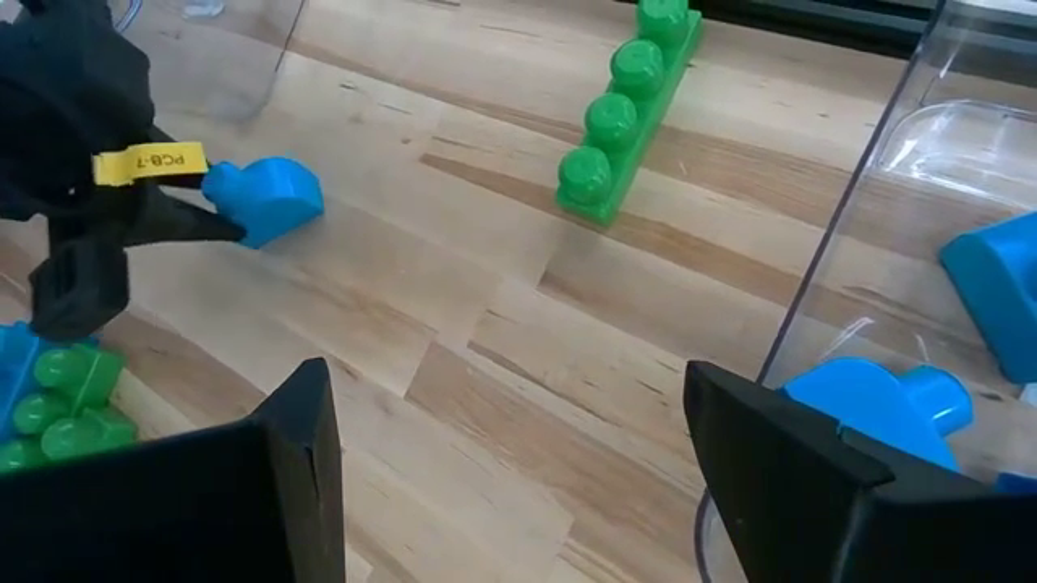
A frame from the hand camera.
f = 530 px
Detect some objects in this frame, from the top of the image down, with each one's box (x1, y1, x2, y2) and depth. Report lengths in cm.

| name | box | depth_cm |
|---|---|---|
| green toy block | [556, 0, 702, 225] | 26.3 |
| clear plastic bin | [697, 0, 1037, 583] | 24.8 |
| clear plastic bin | [0, 0, 303, 121] | 42.7 |
| green toy block | [13, 392, 71, 436] | 34.3 |
| green toy block | [41, 408, 138, 462] | 34.3 |
| green toy block | [0, 439, 49, 474] | 34.3 |

